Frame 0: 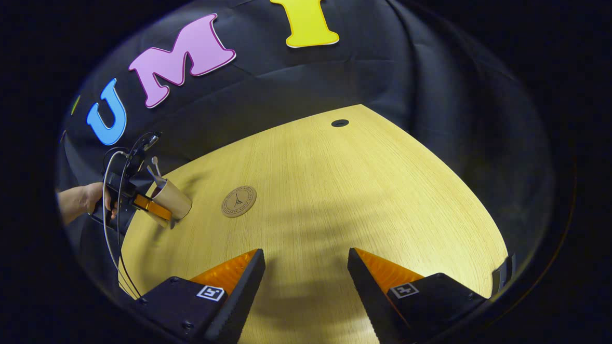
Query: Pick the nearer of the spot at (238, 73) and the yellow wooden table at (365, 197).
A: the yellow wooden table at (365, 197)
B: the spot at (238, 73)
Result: A
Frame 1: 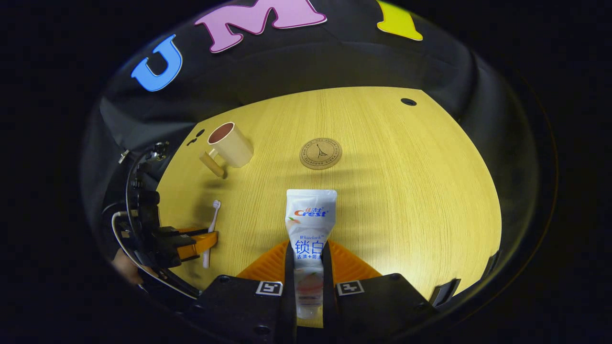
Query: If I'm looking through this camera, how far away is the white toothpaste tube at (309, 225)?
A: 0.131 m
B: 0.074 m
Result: A
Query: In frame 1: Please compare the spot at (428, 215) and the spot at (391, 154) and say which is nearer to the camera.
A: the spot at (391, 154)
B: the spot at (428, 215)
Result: B
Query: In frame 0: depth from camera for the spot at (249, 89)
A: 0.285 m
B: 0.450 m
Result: B
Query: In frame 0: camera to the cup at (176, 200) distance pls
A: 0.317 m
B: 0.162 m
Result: A
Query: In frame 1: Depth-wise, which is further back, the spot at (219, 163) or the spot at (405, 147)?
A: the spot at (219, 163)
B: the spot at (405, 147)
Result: A
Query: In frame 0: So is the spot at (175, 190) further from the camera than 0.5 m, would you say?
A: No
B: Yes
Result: A
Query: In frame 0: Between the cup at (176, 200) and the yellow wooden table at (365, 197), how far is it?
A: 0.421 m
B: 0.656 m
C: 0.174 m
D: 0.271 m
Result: A
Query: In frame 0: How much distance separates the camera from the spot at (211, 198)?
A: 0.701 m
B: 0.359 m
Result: B
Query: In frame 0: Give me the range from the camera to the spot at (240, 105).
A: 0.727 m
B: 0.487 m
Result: B
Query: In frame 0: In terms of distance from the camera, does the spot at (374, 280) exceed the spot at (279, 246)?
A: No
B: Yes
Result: A
